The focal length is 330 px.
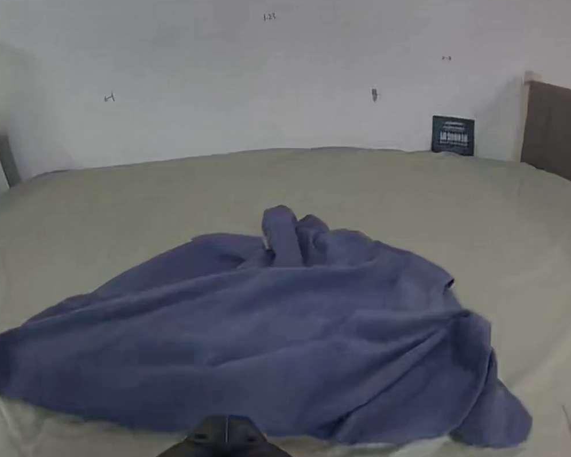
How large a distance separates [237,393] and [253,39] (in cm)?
110.6

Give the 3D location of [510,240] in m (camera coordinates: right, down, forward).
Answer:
(0.410, 0.007, 0.512)

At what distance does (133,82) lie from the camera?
42.43 inches

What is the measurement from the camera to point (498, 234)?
20.98 inches

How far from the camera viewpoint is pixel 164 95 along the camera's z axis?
1.10m

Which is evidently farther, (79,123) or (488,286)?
(79,123)

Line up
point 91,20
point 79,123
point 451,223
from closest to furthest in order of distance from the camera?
1. point 451,223
2. point 91,20
3. point 79,123

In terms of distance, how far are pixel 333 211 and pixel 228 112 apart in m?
0.70

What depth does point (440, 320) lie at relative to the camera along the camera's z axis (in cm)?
29.0

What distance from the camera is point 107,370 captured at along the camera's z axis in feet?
0.85

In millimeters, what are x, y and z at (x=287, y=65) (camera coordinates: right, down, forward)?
(22, -563, 1056)

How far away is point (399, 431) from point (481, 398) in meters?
0.08

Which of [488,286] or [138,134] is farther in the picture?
[138,134]

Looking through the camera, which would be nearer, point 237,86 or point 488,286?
point 488,286

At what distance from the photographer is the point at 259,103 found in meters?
1.12

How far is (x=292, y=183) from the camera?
776 mm

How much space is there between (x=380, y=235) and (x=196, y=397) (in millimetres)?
397

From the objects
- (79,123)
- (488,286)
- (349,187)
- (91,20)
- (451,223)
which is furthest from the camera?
(79,123)

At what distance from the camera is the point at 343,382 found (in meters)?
0.25

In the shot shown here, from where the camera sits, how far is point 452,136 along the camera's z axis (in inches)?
44.39

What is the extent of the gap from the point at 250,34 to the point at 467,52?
77.1cm

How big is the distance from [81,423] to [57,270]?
33.3cm

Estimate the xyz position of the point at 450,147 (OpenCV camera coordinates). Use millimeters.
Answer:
(632, -321, 1144)
